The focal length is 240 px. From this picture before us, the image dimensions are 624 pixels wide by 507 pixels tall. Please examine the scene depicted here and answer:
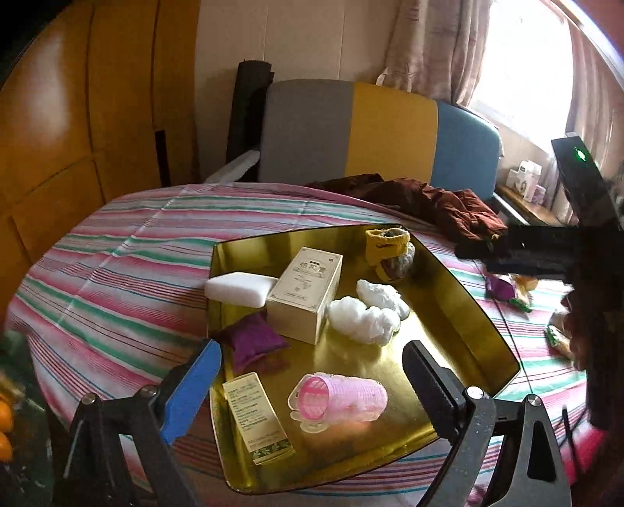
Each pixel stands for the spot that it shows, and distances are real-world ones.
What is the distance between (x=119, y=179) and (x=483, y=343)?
43.23 inches

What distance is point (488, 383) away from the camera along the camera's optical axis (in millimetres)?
197

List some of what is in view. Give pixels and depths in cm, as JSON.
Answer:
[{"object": "flat carton", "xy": [257, 417], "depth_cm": 14.8}, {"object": "pink hair roller", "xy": [343, 398], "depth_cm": 13.4}, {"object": "white sponge", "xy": [238, 287], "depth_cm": 20.4}, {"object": "gold tray", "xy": [449, 312], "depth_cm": 26.9}, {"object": "cream box", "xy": [304, 296], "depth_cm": 22.1}, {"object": "purple pouch", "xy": [254, 343], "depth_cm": 20.7}]

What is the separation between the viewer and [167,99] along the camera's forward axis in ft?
2.454

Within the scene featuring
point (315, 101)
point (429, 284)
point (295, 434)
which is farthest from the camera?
point (315, 101)

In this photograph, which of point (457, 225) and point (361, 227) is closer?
point (361, 227)

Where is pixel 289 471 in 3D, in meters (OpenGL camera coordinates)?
(-0.017, -0.157, -0.141)

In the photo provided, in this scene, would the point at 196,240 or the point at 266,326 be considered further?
the point at 196,240

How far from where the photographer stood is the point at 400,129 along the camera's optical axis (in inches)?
31.91

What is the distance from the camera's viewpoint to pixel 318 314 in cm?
21.0

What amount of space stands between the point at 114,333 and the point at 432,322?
398 mm

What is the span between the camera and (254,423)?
14.4 centimetres

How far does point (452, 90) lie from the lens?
2.445ft

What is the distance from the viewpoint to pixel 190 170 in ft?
3.748

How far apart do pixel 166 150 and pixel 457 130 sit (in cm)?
134.0

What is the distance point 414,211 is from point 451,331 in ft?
0.969

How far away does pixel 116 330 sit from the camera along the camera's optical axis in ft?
0.719

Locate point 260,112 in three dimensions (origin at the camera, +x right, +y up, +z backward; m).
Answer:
(-0.229, 0.734, -0.903)
